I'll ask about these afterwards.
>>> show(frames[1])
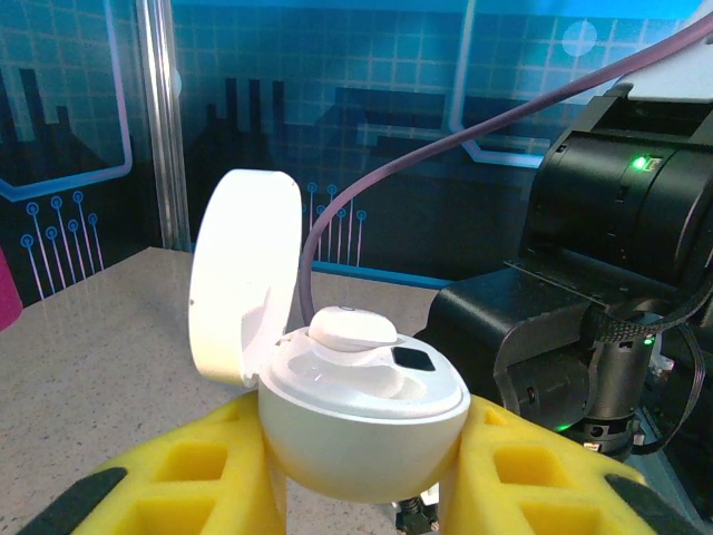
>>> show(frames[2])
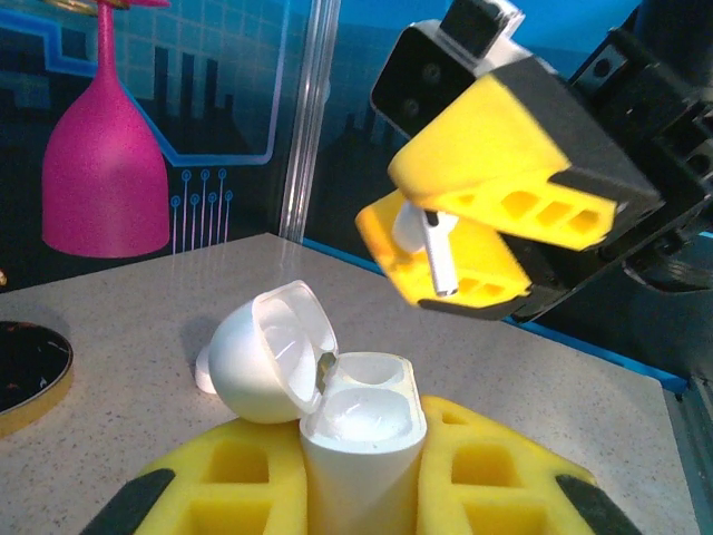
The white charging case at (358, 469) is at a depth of 6.2 cm.
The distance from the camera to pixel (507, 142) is 10.3 cm.
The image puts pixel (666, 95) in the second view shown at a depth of 13.0 cm.
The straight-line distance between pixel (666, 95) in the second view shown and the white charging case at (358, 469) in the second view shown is 14.2 cm.
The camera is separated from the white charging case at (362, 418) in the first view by 6.4 cm.
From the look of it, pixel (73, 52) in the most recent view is 47.9 cm from the camera.
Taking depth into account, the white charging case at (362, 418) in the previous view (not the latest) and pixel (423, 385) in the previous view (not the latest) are 1.6 cm apart.
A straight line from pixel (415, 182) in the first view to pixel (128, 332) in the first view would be 47.5 cm long.
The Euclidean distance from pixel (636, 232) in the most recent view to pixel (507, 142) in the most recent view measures 6.7 cm.
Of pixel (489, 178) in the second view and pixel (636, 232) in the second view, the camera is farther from pixel (636, 232) in the second view.
